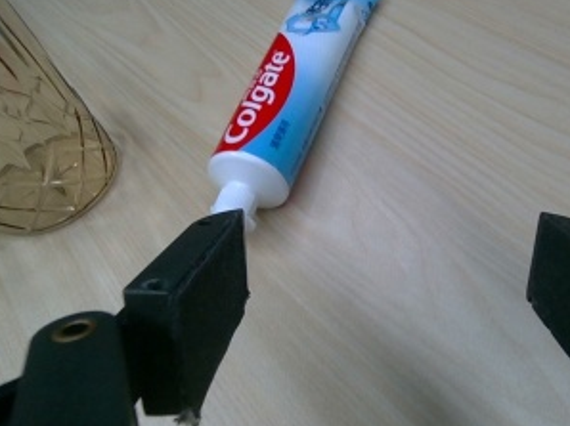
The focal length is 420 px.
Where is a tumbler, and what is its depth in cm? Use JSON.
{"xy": [8, 138], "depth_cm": 17.2}
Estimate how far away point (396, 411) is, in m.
0.150
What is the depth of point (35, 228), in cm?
20.0
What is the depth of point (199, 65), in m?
0.268
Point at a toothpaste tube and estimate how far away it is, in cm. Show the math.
Location: (289, 100)
Opposite edges: (252, 80), (325, 114)
Apparent size = √((325 - 252)² + (114 - 80)²) = 81 px
True size ≈ 4.0 cm
Distance from the camera = focal length · true size / apparent size = 420 · 4.0 / 81 = 20.7 cm
